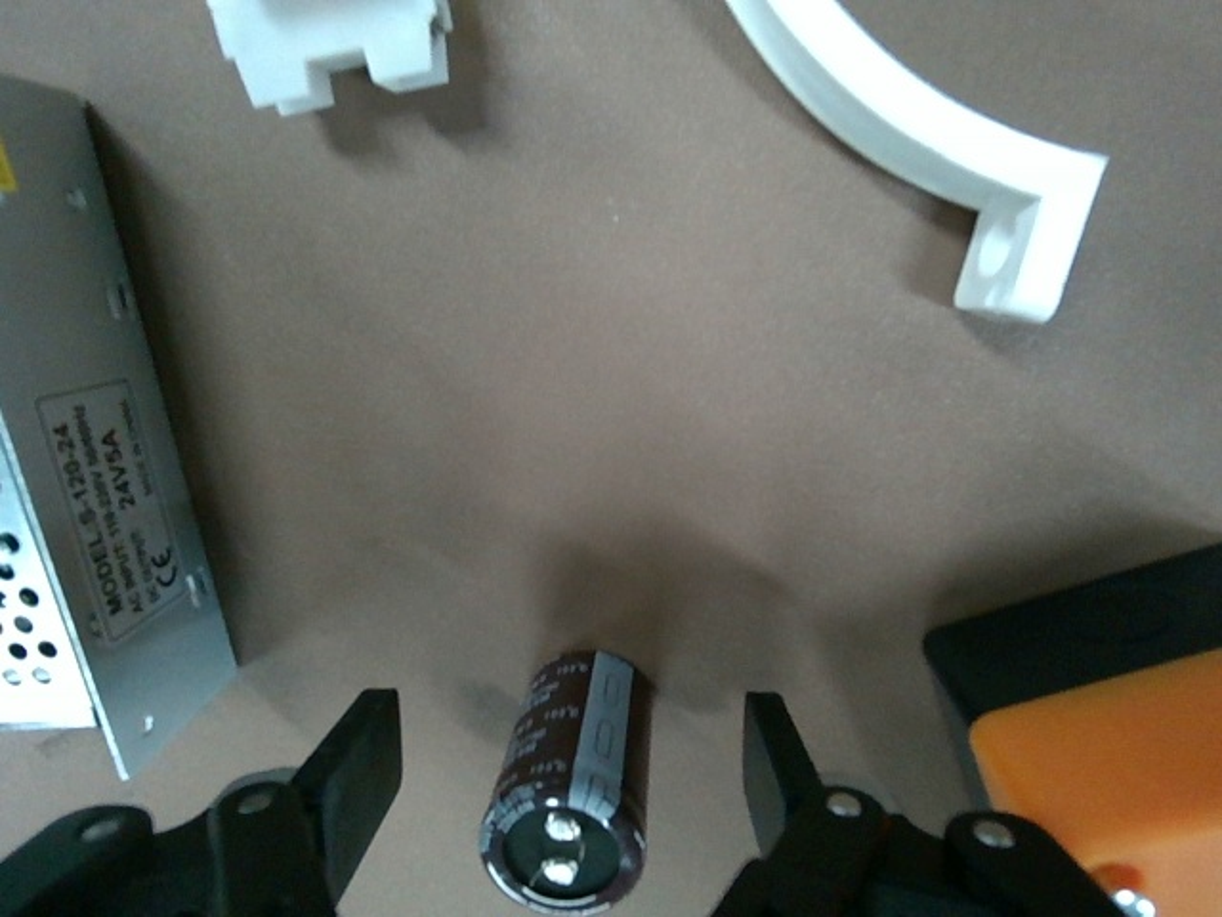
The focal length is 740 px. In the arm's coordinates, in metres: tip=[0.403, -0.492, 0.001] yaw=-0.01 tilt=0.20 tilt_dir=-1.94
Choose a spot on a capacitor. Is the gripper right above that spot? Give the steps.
Capacitor: pixel (566, 774)
Going straight down, the gripper lands at: (570, 746)
Gap right in the picture ≈ 0.004 m
Gap up in the picture ≈ 0.019 m (measured parallel to the ground, though from here the point appears below the landing spot)
Picture right, in the arm's axes = (cos(yaw), sin(yaw)) = (cos(-0.01), sin(-0.01)) = (1.000, -0.010)
Picture up, in the arm's axes = (-sin(yaw), cos(yaw)) = (0.010, 1.000)
Move = gap right × picture right + gap up × picture up = 0.004 × (1.000, -0.010) + 0.019 × (0.010, 1.000) = (0.004, 0.019) m
Target = tip + move = (0.403, -0.492) + (0.004, 0.019) = (0.407, -0.473) m
Distance to move = √(0.004² + 0.019²) = 0.019 m
Lined up (within 0.02 m)? 0.019 < 0.02, so yes
